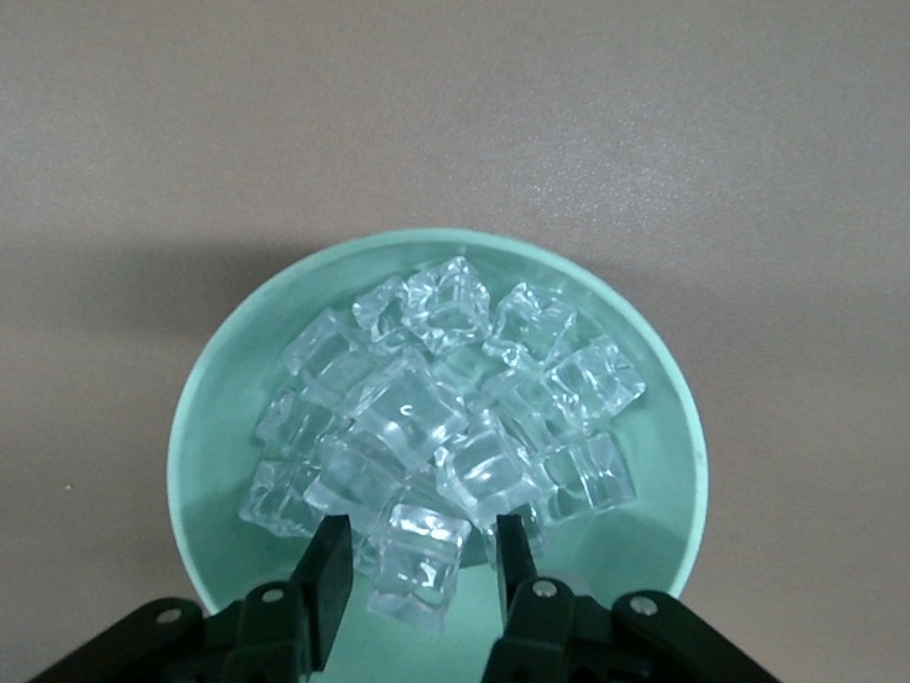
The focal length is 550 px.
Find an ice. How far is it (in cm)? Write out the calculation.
Location: (447, 309)
Edges: (406, 323), (487, 292)
Size in the image = √((487 − 406)² + (323 − 292)²) = 87 px
Actual size ≈ 2.4 cm
Distance from the camera = focal length × actual size ÷ size in the image = 550 × 2.4 ÷ 87 = 15.2 cm
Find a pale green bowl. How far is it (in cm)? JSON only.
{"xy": [643, 544], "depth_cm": 14.6}
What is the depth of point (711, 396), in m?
0.187
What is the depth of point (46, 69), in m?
0.171
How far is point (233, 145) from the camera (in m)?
0.175
